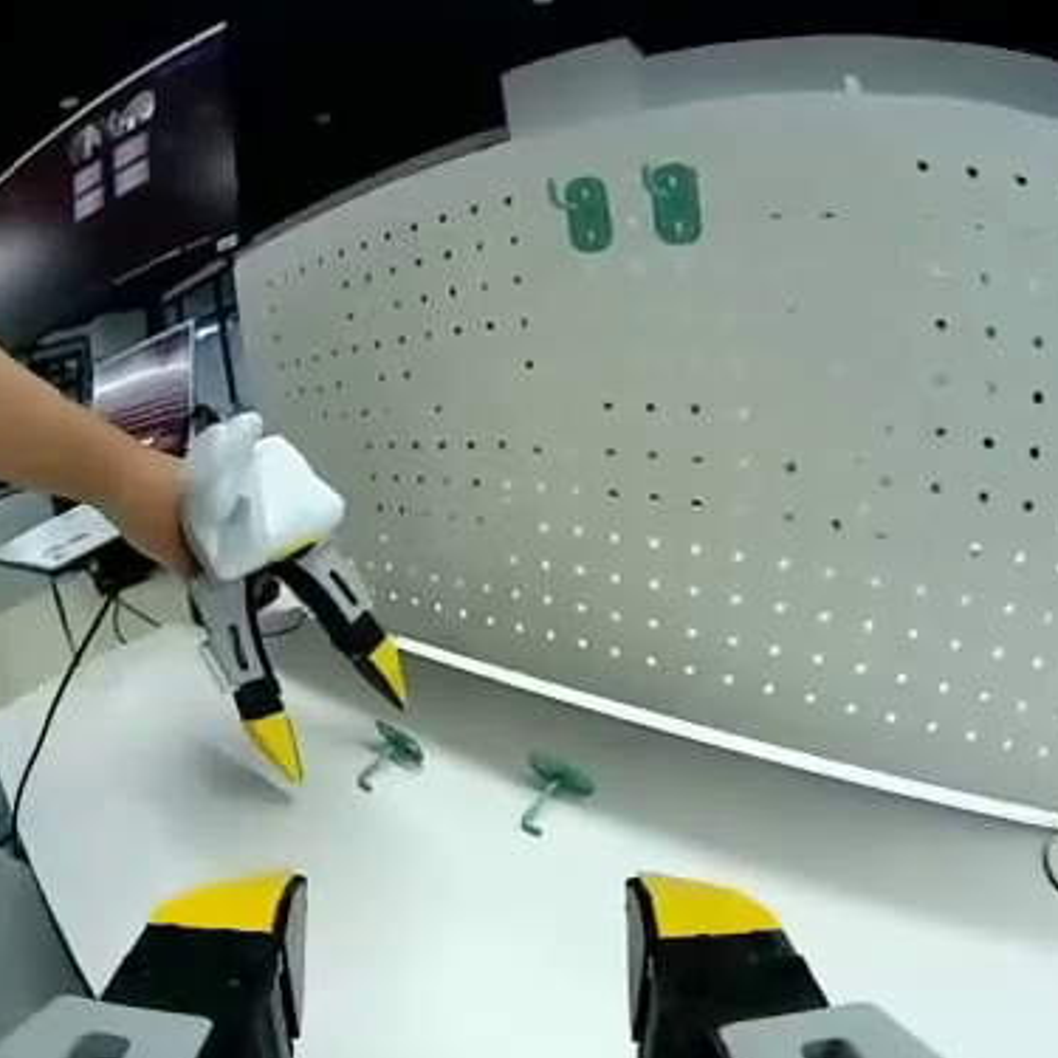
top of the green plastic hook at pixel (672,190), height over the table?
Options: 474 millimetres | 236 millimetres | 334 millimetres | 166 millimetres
334 millimetres
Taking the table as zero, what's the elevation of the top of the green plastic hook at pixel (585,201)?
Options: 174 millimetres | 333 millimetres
333 millimetres
